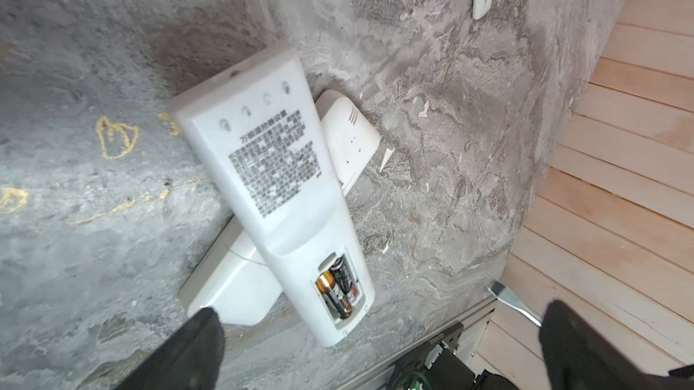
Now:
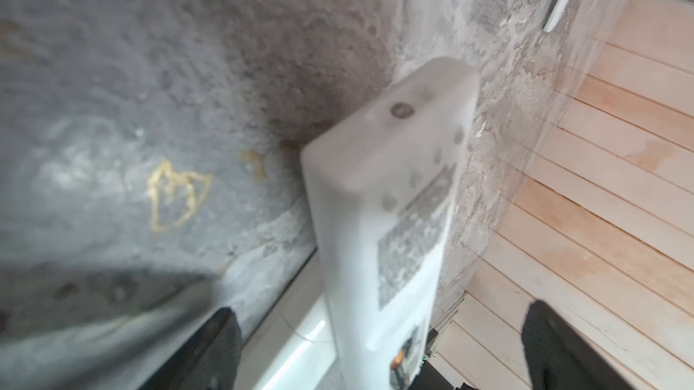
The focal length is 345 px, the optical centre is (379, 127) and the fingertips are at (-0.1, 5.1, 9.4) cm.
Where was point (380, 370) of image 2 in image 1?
[300, 282]
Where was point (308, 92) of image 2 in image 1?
[200, 75]
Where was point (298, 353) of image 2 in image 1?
[239, 268]
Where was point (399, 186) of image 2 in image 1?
[233, 117]
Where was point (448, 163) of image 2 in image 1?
[286, 108]
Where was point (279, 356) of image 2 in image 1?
[220, 268]
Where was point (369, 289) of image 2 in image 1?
[239, 194]
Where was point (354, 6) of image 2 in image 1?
[223, 18]
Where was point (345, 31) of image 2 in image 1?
[220, 35]
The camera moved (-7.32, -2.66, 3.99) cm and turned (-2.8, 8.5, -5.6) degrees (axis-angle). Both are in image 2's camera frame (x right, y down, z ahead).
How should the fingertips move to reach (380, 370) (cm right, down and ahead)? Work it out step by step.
In image 1: (300, 282)
Lens distortion: small
With the camera's turn undone = (300, 282) rotated by (2.8, -8.5, 5.6) degrees = (231, 258)
Shift in x = 231 − 380 = -149 px
Pixels from centre = 231 − 379 = -148 px
Depth = (focal length × move right − pixels from centre × move ahead) ÷ shift = (345 × (-7.32) − (-148) × 3.99) ÷ (-149) = (-2525.4 − (-590.52)) ÷ (-149) = -1934.88 ÷ (-149) = 13.0 cm
Right of the camera ≈ 0.0 cm
Down from the camera ≈ 8.6 cm
From the fingertips = (right, down, depth) − fingertips = (0.0, 8.6, 13.0) − (-0.1, 5.1, 9.4) = (0.1, 3.5, 3.6) cm
Would the fingertips close on that exact spot? no
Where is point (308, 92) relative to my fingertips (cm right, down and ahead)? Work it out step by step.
In image 1: (200, 75)
Lens distortion: small
With the camera's turn undone = (200, 75) rotated by (2.8, -8.5, 5.6) degrees = (134, 30)
Shift in x = 134 − 308 = -174 px
Pixels from centre = 134 − 379 = -245 px
Depth = (focal length × move right − pixels from centre × move ahead) ÷ shift = (345 × (-7.32) − (-245) × 3.99) ÷ (-174) = (-2525.4 − (-977.55)) ÷ (-174) = -1547.85 ÷ (-174) = 8.9 cm
Right of the camera = (x − centre x) × depth ÷ focal length = (308 − 379) × 8.9 ÷ 345 = -1.8 cm
Down from the camera = (y − centre y) × depth ÷ focal length = (92 − 127) × 8.9 ÷ 345 = -0.9 cm
From the fingertips = (right, down, depth) − fingertips = (-1.8, -0.9, 8.9) − (-0.1, 5.1, 9.4) = (-1.7, -6.0, -0.5) cm
Would the fingertips close on that exact spot? no
